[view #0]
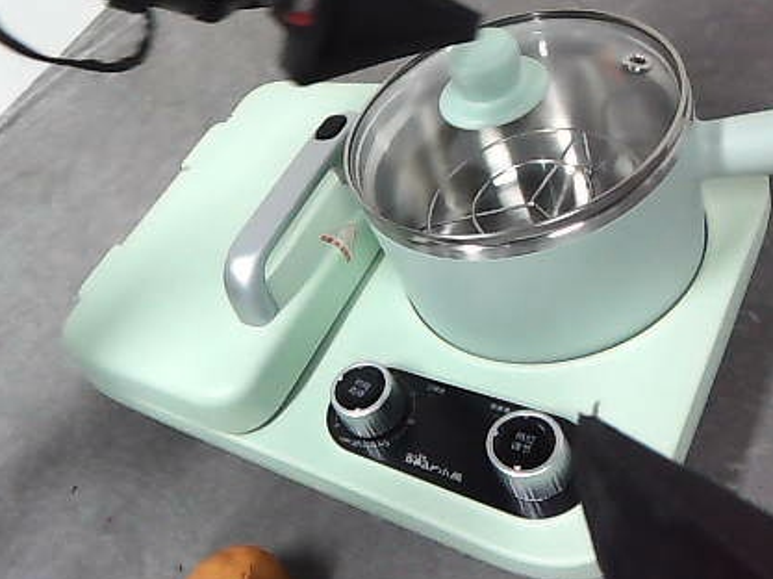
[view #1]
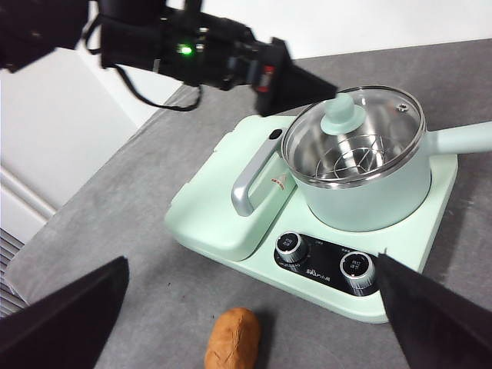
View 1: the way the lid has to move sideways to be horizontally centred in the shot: left.
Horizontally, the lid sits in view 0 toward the right.
